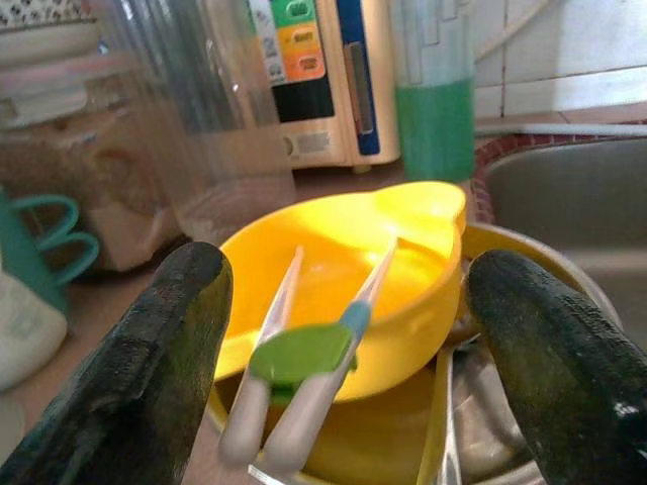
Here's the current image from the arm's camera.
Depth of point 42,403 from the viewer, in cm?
20.3 cm.
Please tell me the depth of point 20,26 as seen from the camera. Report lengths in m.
0.225 m.
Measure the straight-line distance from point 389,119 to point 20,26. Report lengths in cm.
24.5 cm.
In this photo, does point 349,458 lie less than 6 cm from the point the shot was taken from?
No.
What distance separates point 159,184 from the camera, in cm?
28.4 cm.
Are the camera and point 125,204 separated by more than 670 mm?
No.
